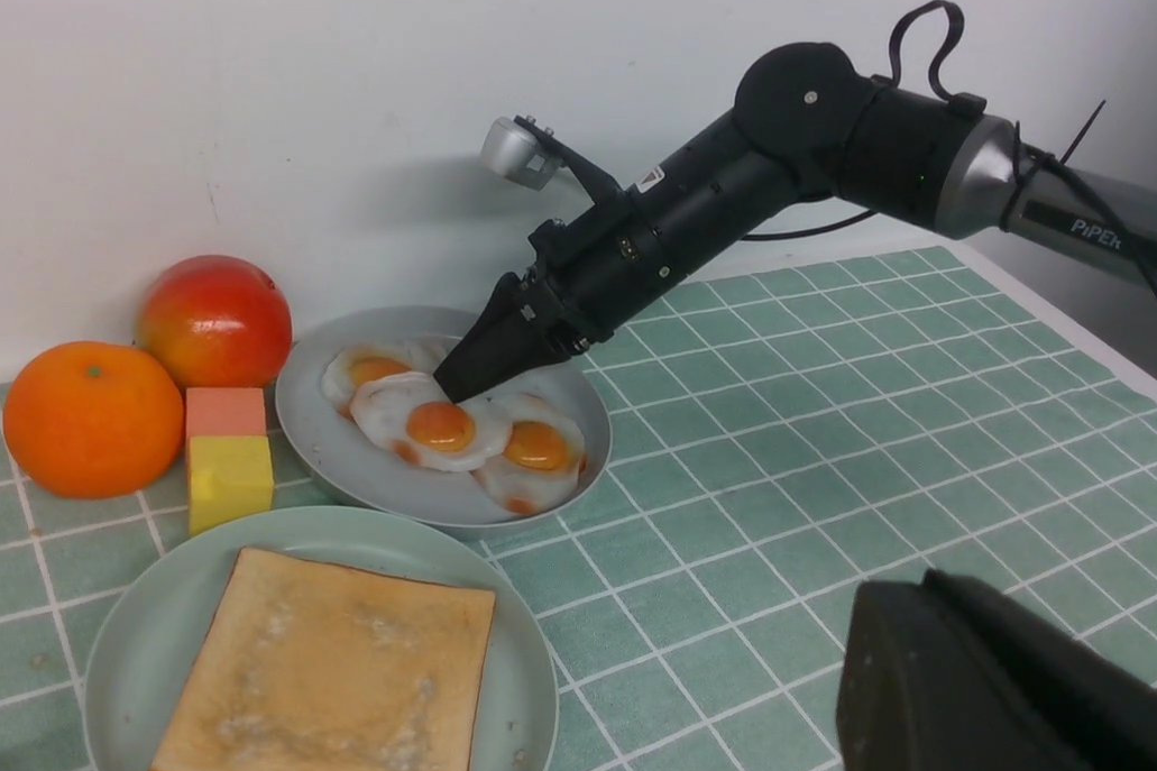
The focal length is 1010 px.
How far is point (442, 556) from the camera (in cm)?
49.9
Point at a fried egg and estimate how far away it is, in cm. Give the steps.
Location: (442, 436)
Opposite edges: (355, 390), (498, 453)
Size in the image = √((498 − 355)² + (453 − 390)²) = 156 px
True size ≈ 8.9 cm
Distance from the camera = focal length × true size / size in the image = 1010 × 8.9 / 156 = 57.6 cm
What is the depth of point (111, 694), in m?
0.405
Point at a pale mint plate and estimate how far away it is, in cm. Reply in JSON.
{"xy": [157, 621], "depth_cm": 43.7}
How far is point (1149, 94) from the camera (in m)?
0.988
